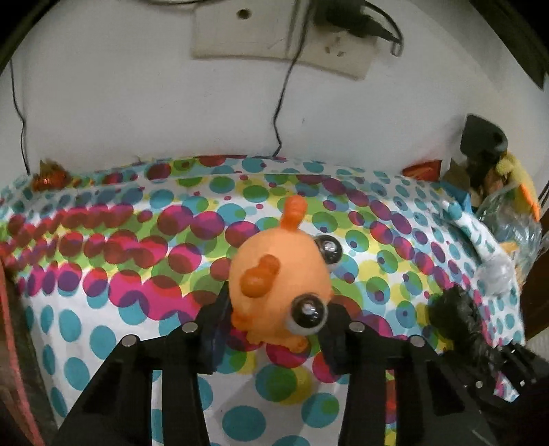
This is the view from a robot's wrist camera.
(1) Distance from the dotted tablecloth near (137, 309) to the spot at (253, 248) in m?
Solution: 0.098 m.
(2) which one closer to camera, the spot at (225, 166) or the dotted tablecloth near (137, 309)?
Solution: The dotted tablecloth near (137, 309).
(3) Estimate how far the spot at (404, 245) lies from the spot at (257, 281) in the physical scene. (in m)
Solution: 0.180 m.
(4) In three-dimensional space, how far apart are the spot at (225, 166) and the spot at (300, 355) in m?
Solution: 0.186 m.
(5) what depth is the spot at (257, 281) at
(in m)
Solution: 0.070 m.
